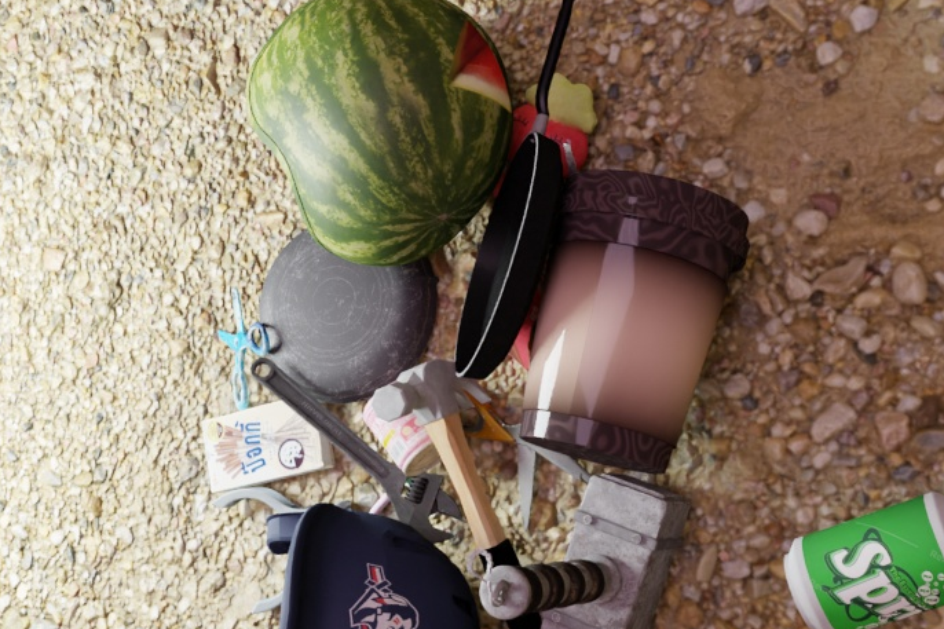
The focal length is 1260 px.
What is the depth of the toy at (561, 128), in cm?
121.2
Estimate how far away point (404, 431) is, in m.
1.204
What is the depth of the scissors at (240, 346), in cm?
135.8
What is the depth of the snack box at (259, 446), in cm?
136.1
